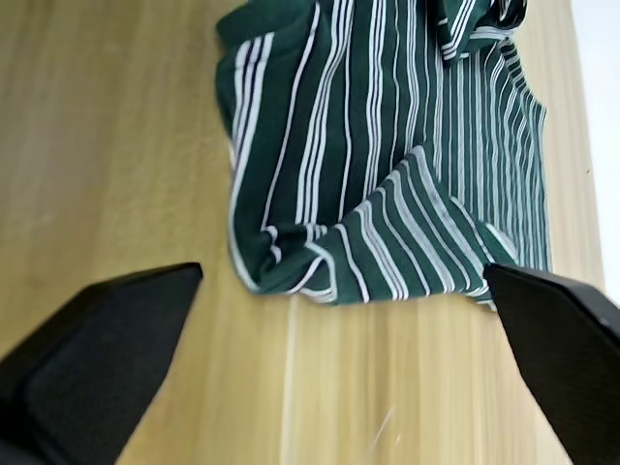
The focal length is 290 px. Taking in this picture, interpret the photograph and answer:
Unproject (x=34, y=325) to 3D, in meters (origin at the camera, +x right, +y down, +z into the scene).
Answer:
(-0.095, 0.025, 0.097)

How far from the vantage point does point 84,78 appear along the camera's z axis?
0.362ft

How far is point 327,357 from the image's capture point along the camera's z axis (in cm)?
16.9

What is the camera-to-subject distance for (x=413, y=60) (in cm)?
23.9

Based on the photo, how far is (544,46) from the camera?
0.502m

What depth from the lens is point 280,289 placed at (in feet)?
0.472

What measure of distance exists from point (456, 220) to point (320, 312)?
151 mm

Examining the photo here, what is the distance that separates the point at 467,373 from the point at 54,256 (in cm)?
29.3

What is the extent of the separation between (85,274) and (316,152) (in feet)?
0.393

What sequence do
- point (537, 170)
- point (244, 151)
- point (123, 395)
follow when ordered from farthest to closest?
1. point (537, 170)
2. point (244, 151)
3. point (123, 395)

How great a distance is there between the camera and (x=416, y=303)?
0.224m

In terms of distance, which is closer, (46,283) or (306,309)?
(46,283)

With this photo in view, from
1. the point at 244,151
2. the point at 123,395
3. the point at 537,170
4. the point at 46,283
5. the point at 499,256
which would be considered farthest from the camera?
the point at 537,170

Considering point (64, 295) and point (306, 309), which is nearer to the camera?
point (64, 295)

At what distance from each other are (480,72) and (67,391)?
1.365 ft

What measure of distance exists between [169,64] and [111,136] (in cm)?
4.3

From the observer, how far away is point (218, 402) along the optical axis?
0.428 ft

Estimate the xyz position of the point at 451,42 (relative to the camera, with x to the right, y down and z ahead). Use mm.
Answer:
(123, -190, 269)

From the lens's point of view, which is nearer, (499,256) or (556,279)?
(556,279)

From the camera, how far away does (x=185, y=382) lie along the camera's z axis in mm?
124

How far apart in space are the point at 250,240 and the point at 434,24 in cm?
27.1

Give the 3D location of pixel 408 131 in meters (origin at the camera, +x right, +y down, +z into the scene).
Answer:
(0.070, -0.091, 0.227)

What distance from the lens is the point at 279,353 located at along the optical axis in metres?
0.150
